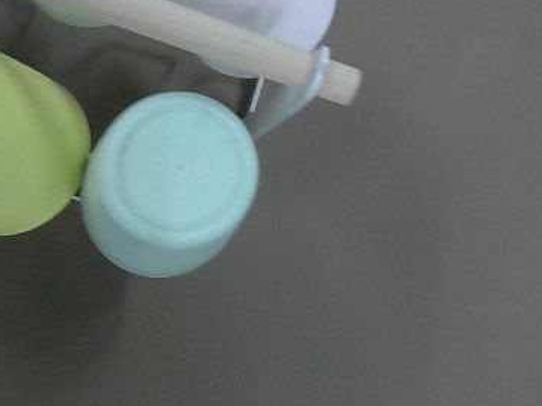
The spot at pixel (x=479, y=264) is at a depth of 44 centimetres.
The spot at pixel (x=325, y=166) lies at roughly 43 centimetres from the camera.
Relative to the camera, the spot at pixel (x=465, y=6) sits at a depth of 45 centimetres.
